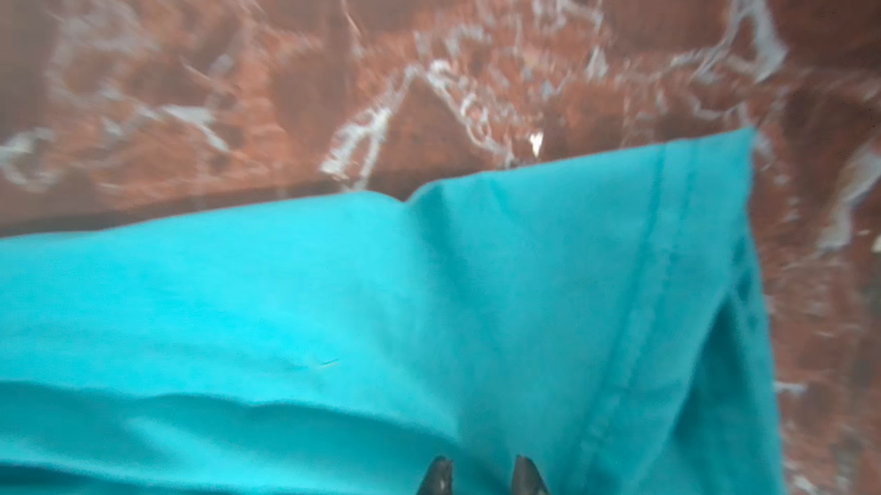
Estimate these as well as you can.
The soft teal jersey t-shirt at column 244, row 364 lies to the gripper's left.
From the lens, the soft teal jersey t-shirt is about 11 centimeters away.
